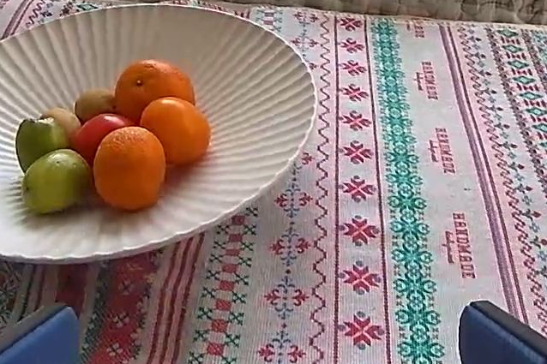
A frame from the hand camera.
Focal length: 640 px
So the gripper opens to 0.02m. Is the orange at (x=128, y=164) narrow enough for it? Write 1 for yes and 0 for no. 0
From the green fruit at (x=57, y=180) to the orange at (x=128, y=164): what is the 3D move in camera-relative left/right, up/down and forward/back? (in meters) 0.034m to the right; 0.007m up; 0.004m back.
